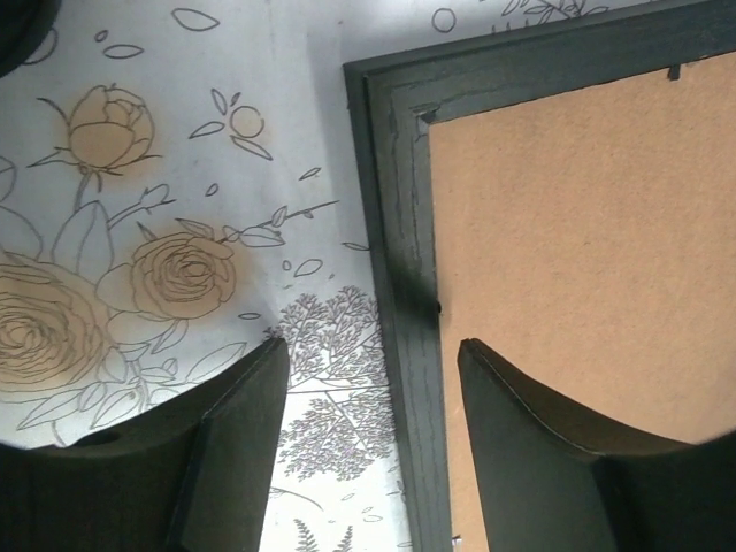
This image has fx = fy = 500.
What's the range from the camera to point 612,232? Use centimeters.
Point 612,232 sits about 17.7 centimeters away.
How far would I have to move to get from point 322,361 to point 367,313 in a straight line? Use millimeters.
The distance is about 22 millimeters.
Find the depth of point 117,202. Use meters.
0.118 meters.
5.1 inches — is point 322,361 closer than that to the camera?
No
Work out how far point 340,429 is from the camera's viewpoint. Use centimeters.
Roughly 18.1 centimeters.
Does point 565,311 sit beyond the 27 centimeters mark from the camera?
No
